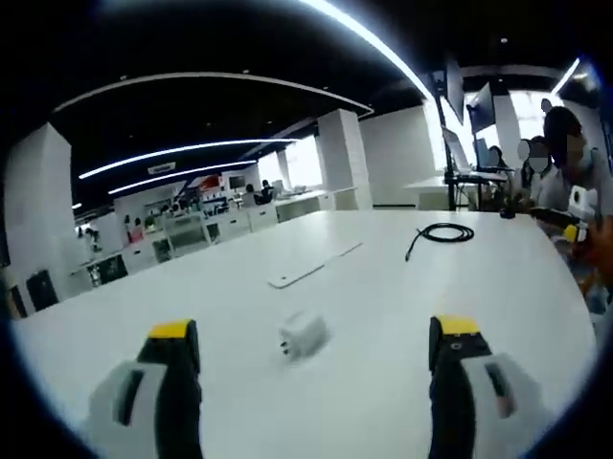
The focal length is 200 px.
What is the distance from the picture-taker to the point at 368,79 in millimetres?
2945

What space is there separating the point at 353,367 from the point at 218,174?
6.473m

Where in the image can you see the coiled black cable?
[442, 232]

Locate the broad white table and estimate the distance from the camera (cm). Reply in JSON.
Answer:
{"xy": [382, 288], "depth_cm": 31.6}

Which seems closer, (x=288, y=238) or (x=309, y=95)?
(x=288, y=238)

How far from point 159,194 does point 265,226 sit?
5160mm

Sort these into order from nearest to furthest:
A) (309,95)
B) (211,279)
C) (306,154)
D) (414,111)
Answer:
(211,279) < (309,95) < (414,111) < (306,154)

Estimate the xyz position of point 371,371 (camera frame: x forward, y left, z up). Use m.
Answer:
(0.162, -0.063, -0.147)

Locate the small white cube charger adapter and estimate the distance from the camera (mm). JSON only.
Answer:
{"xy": [305, 336], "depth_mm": 207}

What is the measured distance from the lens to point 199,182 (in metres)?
5.273

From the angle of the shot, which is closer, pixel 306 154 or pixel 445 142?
pixel 445 142

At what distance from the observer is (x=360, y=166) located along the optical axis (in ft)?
14.976

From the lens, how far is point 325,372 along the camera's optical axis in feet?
0.572

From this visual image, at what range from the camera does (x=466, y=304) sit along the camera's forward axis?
0.675 feet

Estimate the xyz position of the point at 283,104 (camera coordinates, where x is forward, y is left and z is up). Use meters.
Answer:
(3.576, 0.555, 2.549)

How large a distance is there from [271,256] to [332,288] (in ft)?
0.928

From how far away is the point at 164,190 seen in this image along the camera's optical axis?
5.217 meters

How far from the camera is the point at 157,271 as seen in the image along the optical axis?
0.613m

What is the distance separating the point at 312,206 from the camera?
317.1 centimetres

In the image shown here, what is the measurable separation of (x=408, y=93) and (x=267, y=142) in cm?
423.3
